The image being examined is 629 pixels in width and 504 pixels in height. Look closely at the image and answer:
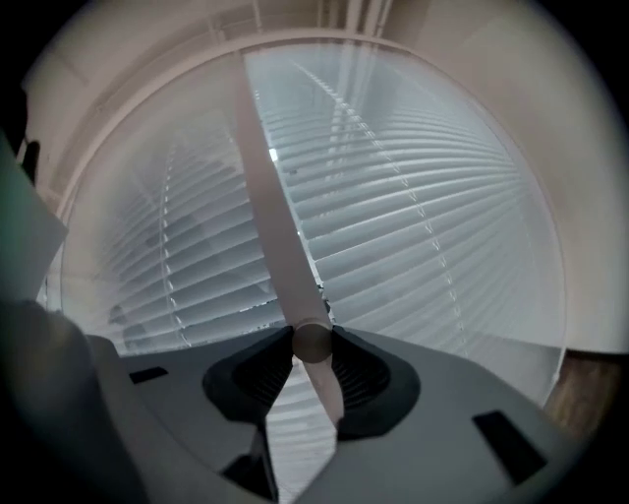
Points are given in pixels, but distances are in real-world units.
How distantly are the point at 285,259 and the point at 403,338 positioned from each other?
5.56 inches

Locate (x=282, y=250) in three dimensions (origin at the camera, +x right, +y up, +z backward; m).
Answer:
(-0.026, 0.002, -0.119)

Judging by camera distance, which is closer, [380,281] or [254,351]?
[254,351]

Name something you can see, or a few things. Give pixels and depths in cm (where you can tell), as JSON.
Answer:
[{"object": "white horizontal-slat window blind", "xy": [422, 227]}, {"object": "pale cylindrical plastic wand", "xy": [271, 187], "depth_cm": 13.1}]

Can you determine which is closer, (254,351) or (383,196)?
(254,351)

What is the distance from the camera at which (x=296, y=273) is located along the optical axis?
115 millimetres

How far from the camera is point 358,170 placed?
16.5 centimetres

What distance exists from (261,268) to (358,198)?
0.415ft

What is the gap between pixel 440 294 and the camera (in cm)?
13.6

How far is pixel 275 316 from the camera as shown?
0.13m

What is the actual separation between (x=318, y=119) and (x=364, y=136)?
0.250 ft

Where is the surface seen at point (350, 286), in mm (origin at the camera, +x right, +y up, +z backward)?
(34, -33, -137)

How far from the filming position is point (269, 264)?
0.12m

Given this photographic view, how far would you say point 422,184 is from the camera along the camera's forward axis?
0.16 m

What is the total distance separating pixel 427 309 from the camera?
0.436ft

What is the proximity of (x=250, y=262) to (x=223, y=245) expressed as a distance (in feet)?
0.12

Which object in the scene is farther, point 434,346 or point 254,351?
point 434,346

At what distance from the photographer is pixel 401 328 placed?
12.9 cm
